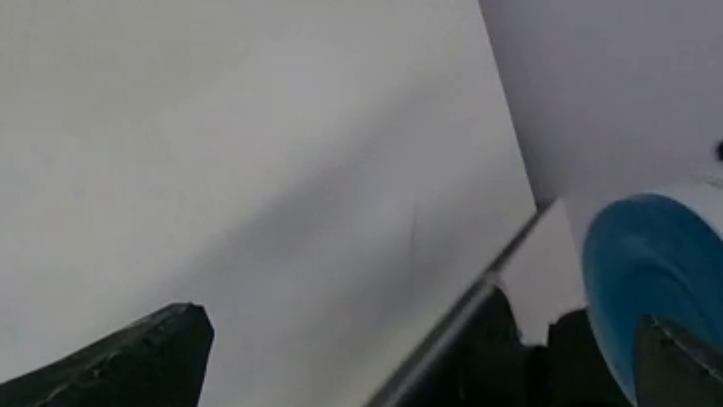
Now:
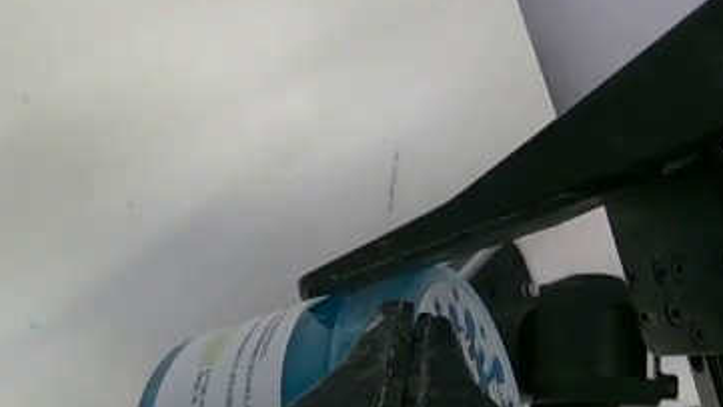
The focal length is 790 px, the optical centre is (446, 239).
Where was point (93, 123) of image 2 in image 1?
[201, 158]
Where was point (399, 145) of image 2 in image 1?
[417, 197]
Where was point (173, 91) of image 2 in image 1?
[258, 135]
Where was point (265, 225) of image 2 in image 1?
[322, 259]
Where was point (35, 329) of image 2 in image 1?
hidden
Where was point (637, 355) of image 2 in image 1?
hidden
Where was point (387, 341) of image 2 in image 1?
on the gripper
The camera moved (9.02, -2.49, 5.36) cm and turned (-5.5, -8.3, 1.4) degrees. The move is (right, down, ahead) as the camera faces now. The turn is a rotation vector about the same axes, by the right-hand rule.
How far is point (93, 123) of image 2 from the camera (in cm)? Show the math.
In image 1: (201, 158)
Lens distortion: small
Corrected for the turn = (201, 158) rotated by (5.5, 8.3, -1.4) degrees = (317, 89)
Shift in x = 317 - 93 = 224 px
Pixels from centre = 317 - 446 = -129 px
Depth = (focal length * move right - pixels from centre * move ahead) / shift = (790 * 9.02 - (-129) * 5.36) / 224 = (7125.8 - (-691.44)) / 224 = 7817.24 / 224 = 34.9 cm
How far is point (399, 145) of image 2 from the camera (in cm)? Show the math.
In image 1: (417, 197)
Lens distortion: small
Corrected for the turn = (417, 197) rotated by (5.5, 8.3, -1.4) degrees = (530, 119)
Shift in x = 530 - 399 = 131 px
Pixels from centre = 530 - 446 = 84 px
Depth = (focal length * move right - pixels from centre * move ahead) / shift = (790 * 9.02 - 84 * 5.36) / 131 = (7125.8 - 450.24) / 131 = 6675.56 / 131 = 51.0 cm
